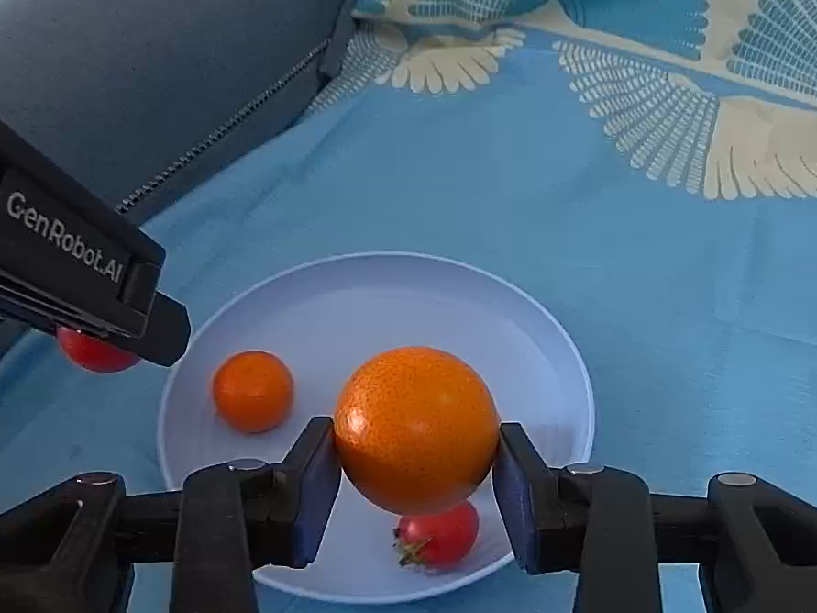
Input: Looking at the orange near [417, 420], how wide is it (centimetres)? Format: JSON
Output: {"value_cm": 3.1}
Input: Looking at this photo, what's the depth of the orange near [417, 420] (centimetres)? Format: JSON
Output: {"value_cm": 12.2}
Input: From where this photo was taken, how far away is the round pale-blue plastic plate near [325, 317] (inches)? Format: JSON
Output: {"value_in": 13.9}
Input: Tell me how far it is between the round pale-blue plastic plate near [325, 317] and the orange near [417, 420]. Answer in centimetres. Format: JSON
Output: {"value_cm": 23.6}
